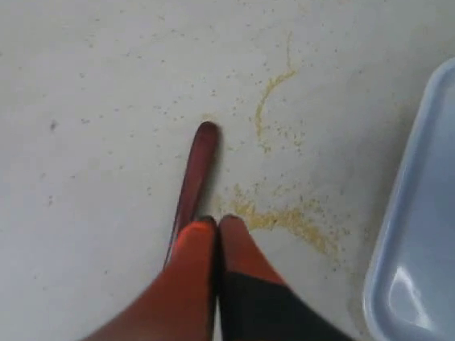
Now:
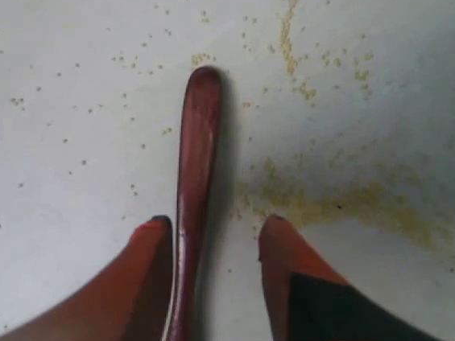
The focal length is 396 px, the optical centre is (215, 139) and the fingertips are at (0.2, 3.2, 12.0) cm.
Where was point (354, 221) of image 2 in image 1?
[282, 230]
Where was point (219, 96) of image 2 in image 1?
[216, 139]
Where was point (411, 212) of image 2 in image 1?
[316, 230]
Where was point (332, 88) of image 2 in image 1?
[280, 148]
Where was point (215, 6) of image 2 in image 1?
[221, 88]
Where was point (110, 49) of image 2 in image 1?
[153, 100]
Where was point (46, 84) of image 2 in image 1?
[106, 114]
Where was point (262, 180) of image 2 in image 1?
[231, 196]
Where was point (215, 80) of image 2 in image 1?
[215, 130]
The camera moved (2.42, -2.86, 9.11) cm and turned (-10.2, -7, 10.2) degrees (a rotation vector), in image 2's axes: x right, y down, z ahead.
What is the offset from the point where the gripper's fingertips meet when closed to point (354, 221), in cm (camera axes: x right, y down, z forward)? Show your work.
Match in image 1: (282, 230)
Lens distortion: small
With the camera's turn undone = (282, 230) rotated by (10.2, 7, -10.2) degrees = (340, 142)
Shift in y = 142 - 221 = -79 px
Pixels from centre = 142 - 139 = 3 px
Depth = (focal length * move down - pixels from centre * move ahead) / shift = (396 * (-2.86) - 3 * 9.11) / (-79) = (-1132.56 - 27.33) / (-79) = -1159.89 / (-79) = 14.7 cm
Right of the camera = (x - centre x) * depth / focal length = (354 - 215) * 14.7 / 396 = 5.2 cm
Down from the camera = (y - centre y) * depth / focal length = (221 - 139) * 14.7 / 396 = 3.0 cm
Offset = (right, down, depth) - fingertips = (5.2, 3.0, 14.7) - (0.2, 3.2, 12.0) = (5.0, -0.2, 2.7) cm
Would the fingertips close on that exact spot? no
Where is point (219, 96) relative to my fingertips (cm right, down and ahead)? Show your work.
Match in image 1: (216, 139)
Lens distortion: small
With the camera's turn undone = (216, 139) rotated by (10.2, 7, -10.2) degrees = (259, 63)
Shift in x = 259 - 219 = 40 px
Pixels from centre = 259 - 215 = 44 px
Depth = (focal length * move right - pixels from centre * move ahead) / shift = (396 * 2.42 - 44 * 9.11) / 40 = (958.32 - 400.84) / 40 = 557.48 / 40 = 13.9 cm
Right of the camera = (x - centre x) * depth / focal length = (219 - 215) * 13.9 / 396 = 0.1 cm
Down from the camera = (y - centre y) * depth / focal length = (96 - 139) * 13.9 / 396 = -1.5 cm
Offset = (right, down, depth) - fingertips = (0.1, -1.5, 13.9) - (0.2, 3.2, 12.0) = (-0.1, -4.7, 1.9) cm
Would the fingertips close on that exact spot? no
